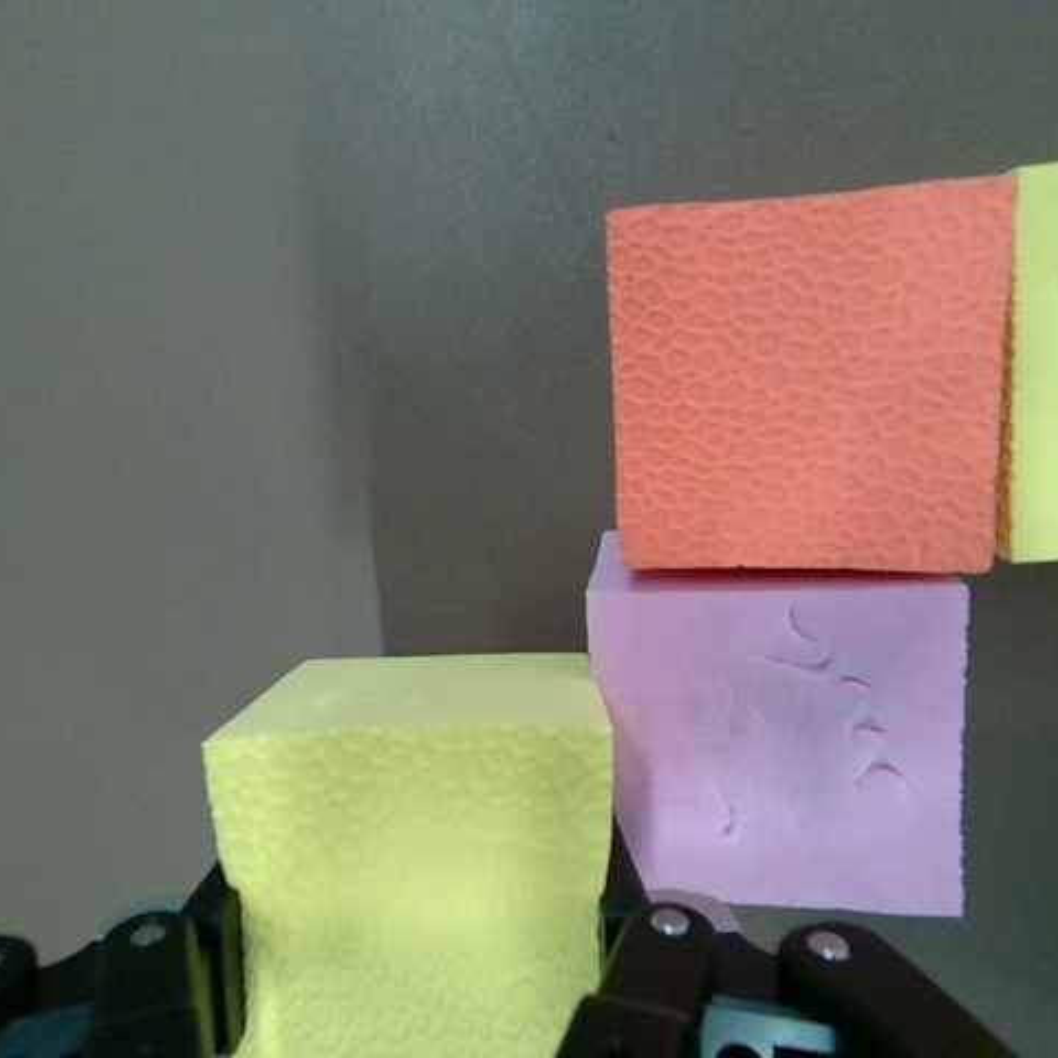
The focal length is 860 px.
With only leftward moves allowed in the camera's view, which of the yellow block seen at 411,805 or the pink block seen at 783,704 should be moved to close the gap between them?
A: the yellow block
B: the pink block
B
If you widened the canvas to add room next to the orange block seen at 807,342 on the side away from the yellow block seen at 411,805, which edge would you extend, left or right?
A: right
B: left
A
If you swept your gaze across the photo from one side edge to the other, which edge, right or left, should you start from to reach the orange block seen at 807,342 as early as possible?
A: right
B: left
A
